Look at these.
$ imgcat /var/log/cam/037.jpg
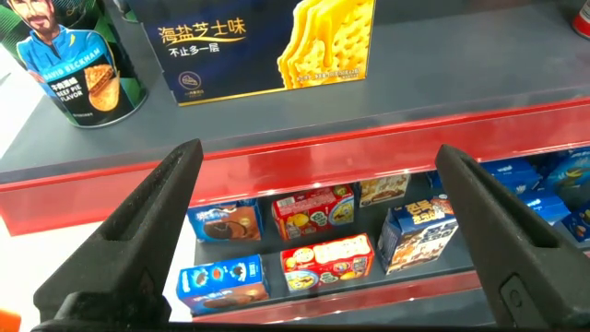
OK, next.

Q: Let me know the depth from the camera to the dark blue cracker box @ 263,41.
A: 0.193 meters
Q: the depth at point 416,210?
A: 0.392 meters
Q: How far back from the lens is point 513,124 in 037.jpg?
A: 0.199 meters
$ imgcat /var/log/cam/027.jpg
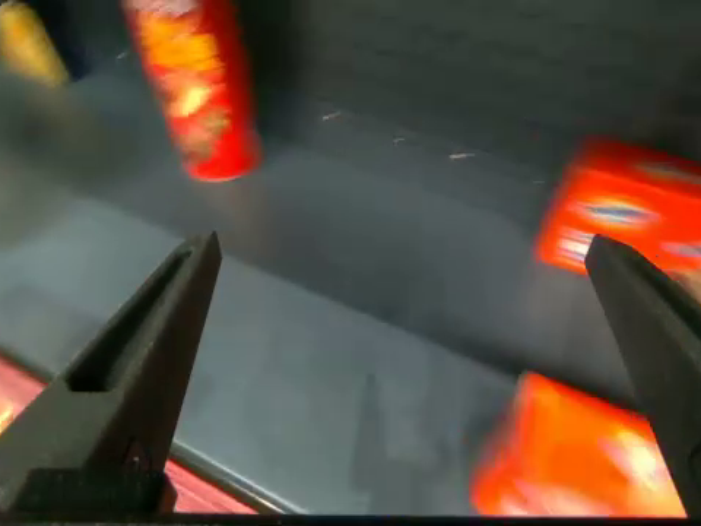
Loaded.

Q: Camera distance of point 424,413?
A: 0.311 meters
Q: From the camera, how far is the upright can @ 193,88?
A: 0.378 meters
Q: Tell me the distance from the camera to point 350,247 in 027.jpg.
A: 0.398 meters
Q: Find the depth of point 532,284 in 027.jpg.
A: 0.371 meters
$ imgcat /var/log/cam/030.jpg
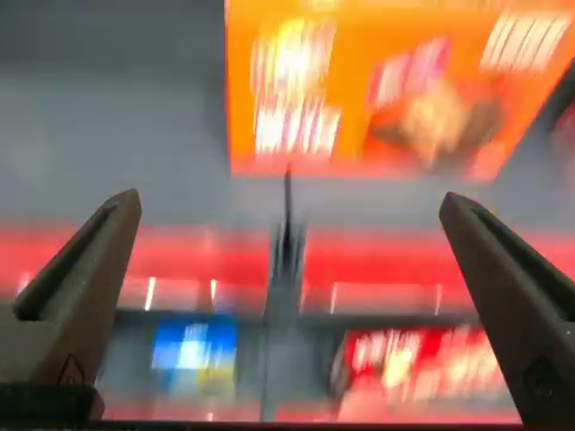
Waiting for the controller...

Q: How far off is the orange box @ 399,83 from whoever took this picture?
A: 0.215 meters
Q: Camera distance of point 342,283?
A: 0.241 meters
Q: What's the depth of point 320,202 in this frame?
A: 0.240 meters
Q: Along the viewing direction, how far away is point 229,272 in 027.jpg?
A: 0.388 meters
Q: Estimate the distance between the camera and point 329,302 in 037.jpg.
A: 0.465 meters
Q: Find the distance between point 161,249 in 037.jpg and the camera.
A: 0.089 meters
